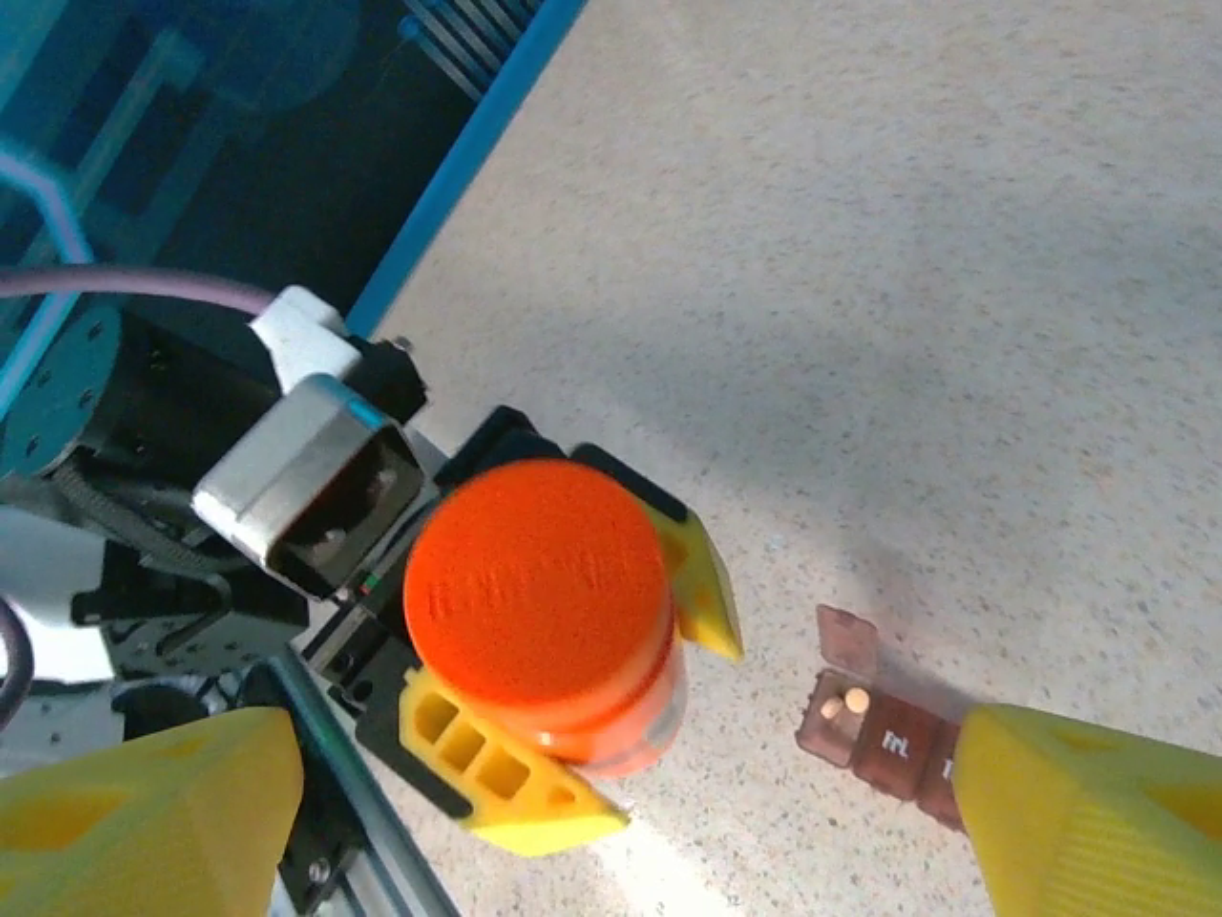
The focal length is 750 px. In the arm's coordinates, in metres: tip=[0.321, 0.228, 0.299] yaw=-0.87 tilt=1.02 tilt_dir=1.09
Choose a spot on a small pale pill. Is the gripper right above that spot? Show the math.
Small pale pill: pixel (858, 700)
Spot straight below the gripper: (987, 797)
Error right in the image ≈ -0.043 m
Error up in the image ≈ 0.041 m
Image right, in the arm's axes = (cos(yaw), sin(yaw)) = (cos(-0.87), sin(-0.87)) = (0.645, -0.764)
Image up, in the arm's axes = (-sin(yaw), cos(yaw)) = (0.764, 0.645)
Move = error right * image right + error up * image up = -0.043 * (0.645, -0.764) + 0.041 * (0.764, 0.645) = (0.004, 0.059) m
Target = tip + move = (0.321, 0.228) + (0.004, 0.059) = (0.325, 0.287) m
Length of the move = sqrt(0.004^2 + 0.059^2) = 0.059 m
Lined up (within 0.02 m)? 0.059 >= 0.02, so no
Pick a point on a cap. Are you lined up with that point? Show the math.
Cap: pixel (541, 604)
Spot straight below the gripper: (987, 797)
Error right in the image ≈ -0.033 m
Error up in the image ≈ 0.028 m
Image right, in the arm's axes = (cos(yaw), sin(yaw)) = (cos(-0.87), sin(-0.87)) = (0.645, -0.764)
Image up, in the arm's axes = (-sin(yaw), cos(yaw)) = (0.764, 0.645)
Move = error right * image right + error up * image up = -0.033 * (0.645, -0.764) + 0.028 * (0.764, 0.645) = (0.000, 0.043) m
Target = tip + move = (0.321, 0.228) + (0.000, 0.043) = (0.321, 0.271) m
Length of the move = sqrt(0.000^2 + 0.043^2) = 0.043 m
Lined up (within 0.02 m)? 0.043 >= 0.02, so no
